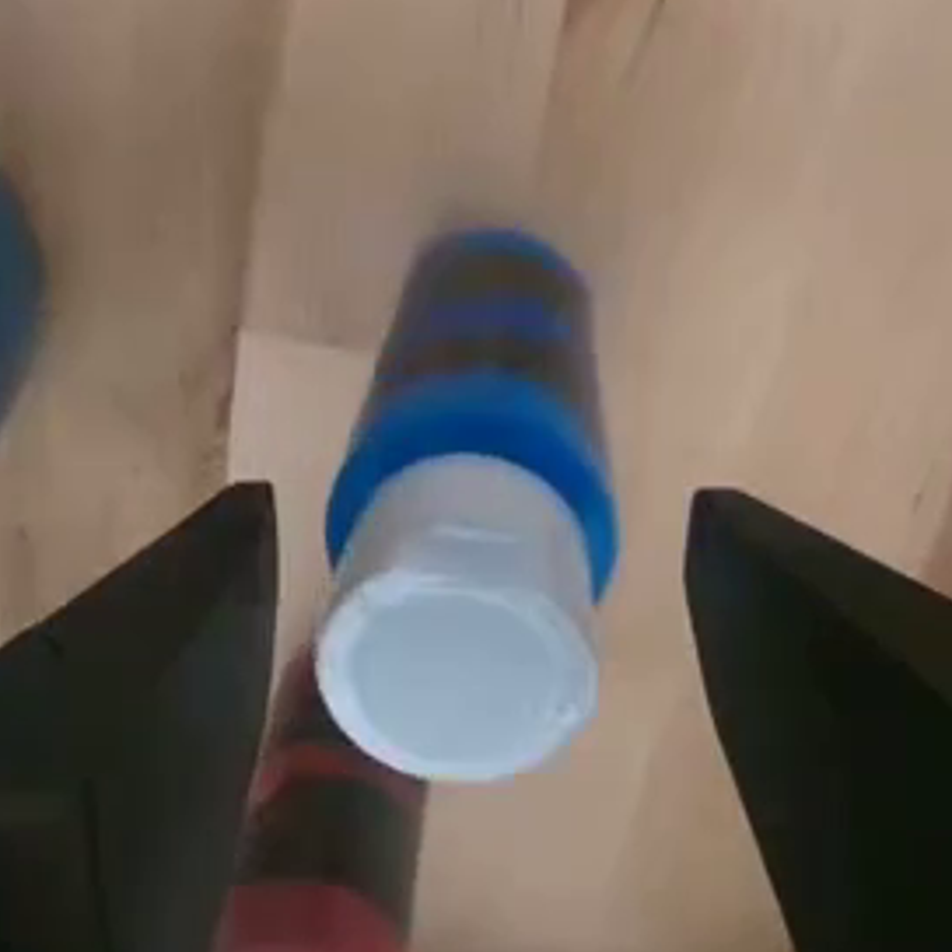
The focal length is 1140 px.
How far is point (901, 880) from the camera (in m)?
0.069
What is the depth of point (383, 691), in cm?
10.5
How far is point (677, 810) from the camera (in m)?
0.233
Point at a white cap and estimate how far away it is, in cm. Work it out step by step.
Position in the image: (453, 645)
Edges: (456, 456), (456, 778)
Size in pixels = 778 - 456 = 322 px
Physical size ≈ 3.1 cm
Distance from the camera = focal length · physical size / size in pixels = 1140 · 3.1 / 322 = 11.0 cm
